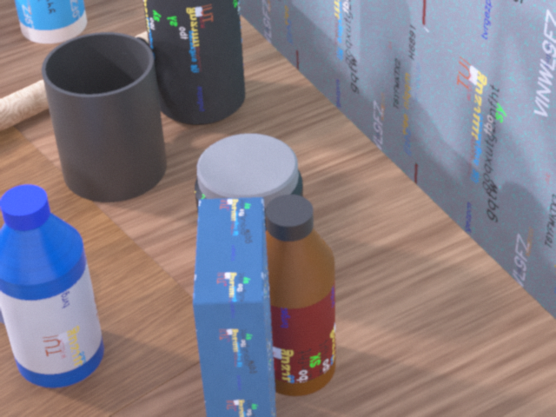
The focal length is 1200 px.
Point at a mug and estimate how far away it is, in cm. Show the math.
Location: (109, 125)
Edge pixels: (92, 33), (120, 201)
Apparent span = sqrt((120 - 92)**2 + (201 - 33)**2) = 170 px
Physical span ~ 13.9 cm
Depth = focal length * physical span / apparent span = 1200 * 13.9 / 170 = 98.1 cm
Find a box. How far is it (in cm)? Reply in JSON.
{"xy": [234, 308], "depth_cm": 64.9}
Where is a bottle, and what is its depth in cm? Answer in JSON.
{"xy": [300, 298], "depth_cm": 76.7}
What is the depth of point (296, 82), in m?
1.10
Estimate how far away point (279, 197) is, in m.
0.76
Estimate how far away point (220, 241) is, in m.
0.68
